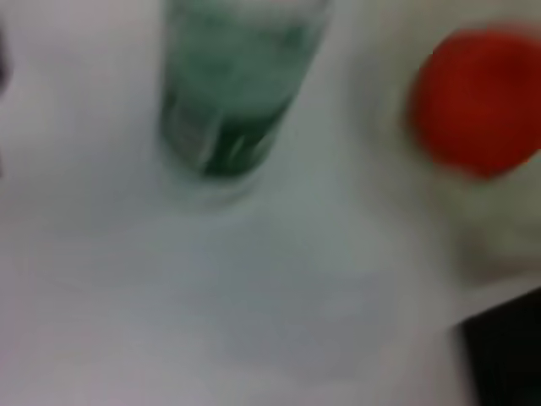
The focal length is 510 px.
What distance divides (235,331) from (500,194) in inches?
7.92

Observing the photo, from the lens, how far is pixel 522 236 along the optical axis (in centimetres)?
33.2

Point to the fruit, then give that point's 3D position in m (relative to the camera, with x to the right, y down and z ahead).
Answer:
(478,101), at (0.112, -0.057, 0.286)

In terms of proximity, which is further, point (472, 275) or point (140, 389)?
point (472, 275)

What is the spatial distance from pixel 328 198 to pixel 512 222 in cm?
12.6

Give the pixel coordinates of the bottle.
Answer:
(232,94)

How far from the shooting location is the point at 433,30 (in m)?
0.358

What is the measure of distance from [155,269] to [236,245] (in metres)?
0.045

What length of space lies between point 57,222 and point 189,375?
0.332 feet

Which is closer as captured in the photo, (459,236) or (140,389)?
(140,389)

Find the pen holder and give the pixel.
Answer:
(507, 356)

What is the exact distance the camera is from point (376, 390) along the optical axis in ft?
0.887

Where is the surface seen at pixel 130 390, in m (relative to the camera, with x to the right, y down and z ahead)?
(-0.067, 0.086, 0.238)

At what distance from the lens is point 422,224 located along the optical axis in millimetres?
318

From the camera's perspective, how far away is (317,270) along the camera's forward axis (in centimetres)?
28.8

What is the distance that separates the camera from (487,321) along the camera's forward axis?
9.47 inches

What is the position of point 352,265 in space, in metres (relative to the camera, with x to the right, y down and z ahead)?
(0.044, 0.035, 0.295)

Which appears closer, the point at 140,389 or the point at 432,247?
the point at 140,389

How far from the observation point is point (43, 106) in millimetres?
283

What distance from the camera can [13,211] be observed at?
25.6 cm
